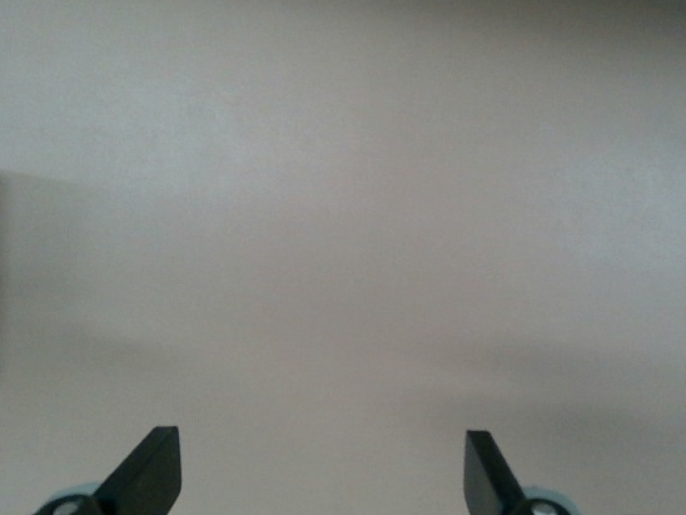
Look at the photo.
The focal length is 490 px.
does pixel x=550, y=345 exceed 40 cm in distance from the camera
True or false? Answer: true
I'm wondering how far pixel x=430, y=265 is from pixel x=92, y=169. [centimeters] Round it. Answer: 40
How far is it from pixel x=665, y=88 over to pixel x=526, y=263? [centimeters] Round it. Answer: 24
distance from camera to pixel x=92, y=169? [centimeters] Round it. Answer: 57
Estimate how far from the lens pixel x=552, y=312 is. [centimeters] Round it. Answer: 54
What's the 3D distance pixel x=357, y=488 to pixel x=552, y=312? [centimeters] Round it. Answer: 31
